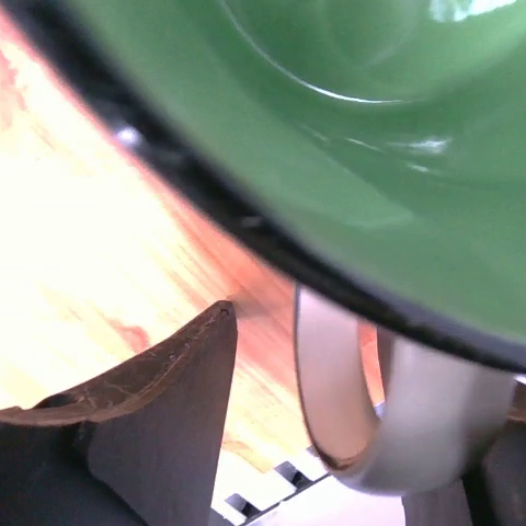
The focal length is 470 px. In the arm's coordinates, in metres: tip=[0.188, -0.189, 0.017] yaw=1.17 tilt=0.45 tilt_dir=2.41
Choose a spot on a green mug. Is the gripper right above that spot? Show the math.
Green mug: at (374, 114)
Spot straight below the gripper: (289, 308)
Offset right in the image ≈ 0.024 m
Offset up in the image ≈ 0.062 m
Image right, in the arm's axes = (cos(yaw), sin(yaw)) = (cos(1.17), sin(1.17)) = (0.390, 0.921)
Image up, in the arm's axes = (-sin(yaw), cos(yaw)) = (-0.921, 0.390)
Move = offset right * image right + offset up * image up = 0.024 * (0.390, 0.921) + 0.062 * (-0.921, 0.390) = (-0.048, 0.046) m
New position = tip + move = (0.188, -0.189) + (-0.048, 0.046) = (0.140, -0.143) m
Distance to move = sqrt((-0.048)^2 + 0.046^2) = 0.066 m
Lined up (within 0.02 m)? 0.066 >= 0.02, so no
